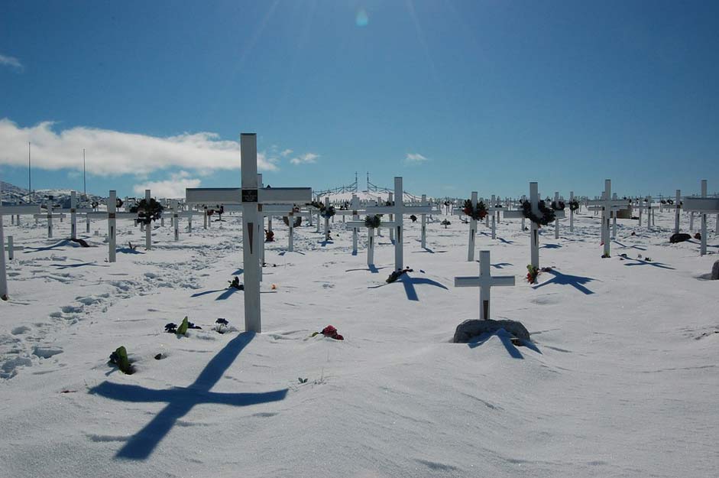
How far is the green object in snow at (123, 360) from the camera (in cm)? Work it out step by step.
Endpoints: (118, 346), (130, 374)
Physical size ≈ 32.0 cm
Apparent size = √((130 − 118)² + (374 − 346)²) = 30 px
Focal length ≈ 470 px
Distance = focal length × physical size / apparent size = 470 × 32.0 / 30 = 501.3 cm
